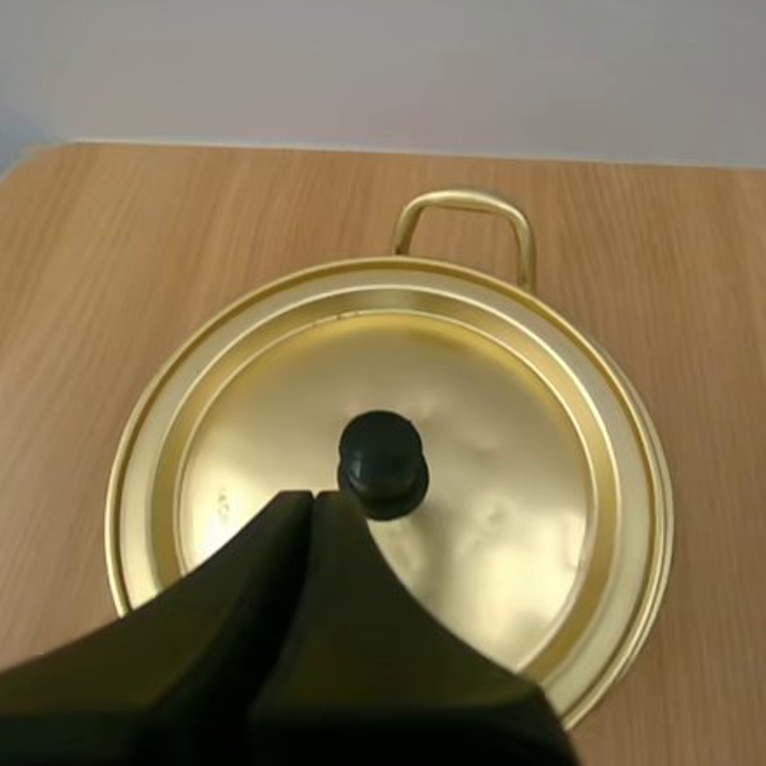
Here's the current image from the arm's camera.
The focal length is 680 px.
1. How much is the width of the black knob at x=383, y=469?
1.0 in
